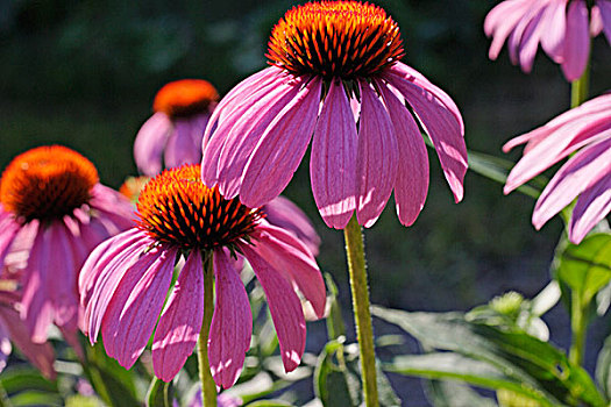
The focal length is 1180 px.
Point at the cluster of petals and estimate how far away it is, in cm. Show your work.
Location: (339, 141)
Opposite edges: (206, 138), (464, 145)
Size in the image = √((464 − 206)² + (145 − 138)²) = 258 px
Actual size ≈ 6.5 cm
Distance = focal length × actual size ÷ size in the image = 1180 × 6.5 ÷ 258 = 29.7 cm
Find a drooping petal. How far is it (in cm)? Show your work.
Location: (334, 159)
Opposite edges: (334, 80), (334, 227)
Size in the image = 227 − 80 = 147 px
Actual size ≈ 3.6 cm
Distance = focal length × actual size ÷ size in the image = 1180 × 3.6 ÷ 147 = 28.9 cm
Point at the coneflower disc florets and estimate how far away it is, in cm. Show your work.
Location: (192, 212)
Opposite edges: (140, 197), (253, 229)
Size in the image = √((253 − 140)² + (229 − 197)²) = 117 px
Actual size ≈ 3.2 cm
Distance = focal length × actual size ÷ size in the image = 1180 × 3.2 ÷ 117 = 32.3 cm
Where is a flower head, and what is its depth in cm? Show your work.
Location: (196, 240)
Opposite edges: (79, 279), (321, 277)
Size in the image = √((321 − 79)² + (279 − 277)²) = 242 px
Actual size ≈ 6.5 cm
Distance = focal length × actual size ÷ size in the image = 1180 × 6.5 ÷ 242 = 31.7 cm
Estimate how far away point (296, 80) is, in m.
0.319
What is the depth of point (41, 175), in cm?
42.8
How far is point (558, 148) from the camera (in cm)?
32.6
